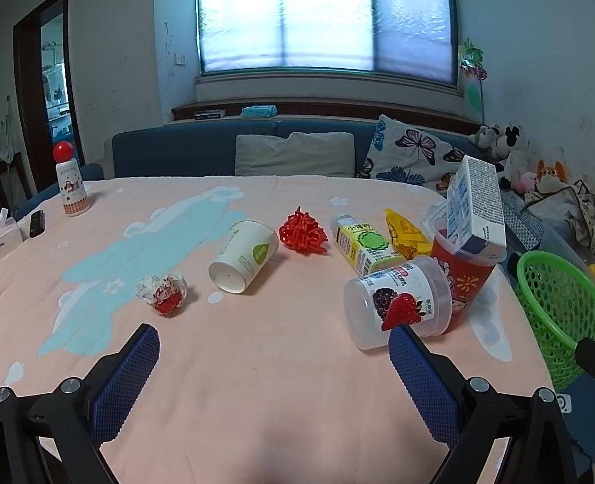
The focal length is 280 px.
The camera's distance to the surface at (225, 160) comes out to 1.40 metres.
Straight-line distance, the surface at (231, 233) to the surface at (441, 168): 1.19 metres.
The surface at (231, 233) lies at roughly 0.37 metres from the camera.
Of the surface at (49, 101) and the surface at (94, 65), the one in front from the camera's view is the surface at (94, 65).
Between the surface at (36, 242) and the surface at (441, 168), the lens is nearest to the surface at (36, 242).
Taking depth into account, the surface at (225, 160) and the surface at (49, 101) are 2.39 metres apart.
